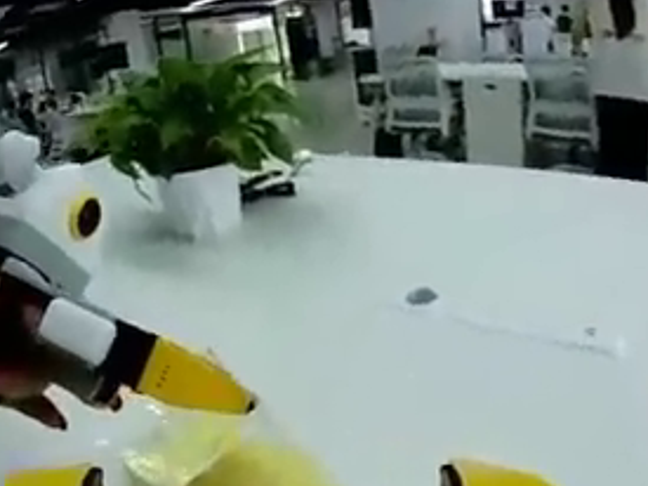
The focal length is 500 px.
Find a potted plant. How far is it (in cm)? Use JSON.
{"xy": [199, 121], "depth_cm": 78.8}
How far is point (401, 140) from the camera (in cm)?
347.0
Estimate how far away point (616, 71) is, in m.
1.996
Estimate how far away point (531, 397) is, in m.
0.392
